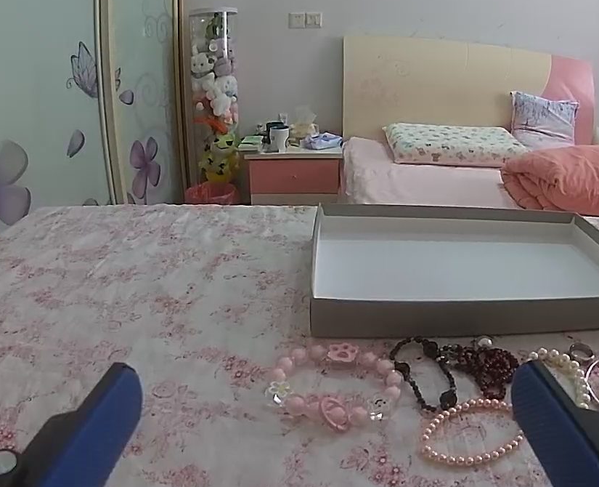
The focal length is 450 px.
The spot at (367, 286) or the spot at (468, 467), which one's closer?
Answer:
The spot at (468, 467).
For the spot at (314, 132) and the spot at (436, 414), which is farther from the camera?
Answer:
The spot at (314, 132) is more distant.
What depth would a depth sensor at the camera report for the spot at (458, 91)?
Answer:
218.9 centimeters from the camera.
Which is farther out, the spot at (267, 171) or the spot at (25, 267)?
Answer:
The spot at (267, 171) is farther.
